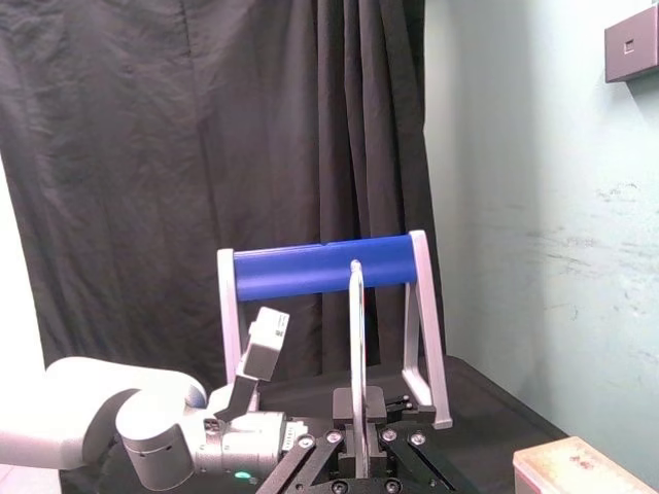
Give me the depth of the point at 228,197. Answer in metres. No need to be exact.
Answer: 1.23 metres
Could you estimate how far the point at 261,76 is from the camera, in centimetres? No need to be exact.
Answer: 118 centimetres
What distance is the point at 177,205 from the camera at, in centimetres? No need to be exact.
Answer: 126 centimetres
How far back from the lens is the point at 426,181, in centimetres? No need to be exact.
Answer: 93 centimetres
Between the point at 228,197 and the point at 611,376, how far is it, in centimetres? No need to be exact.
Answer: 106 centimetres
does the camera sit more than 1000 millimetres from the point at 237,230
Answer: yes
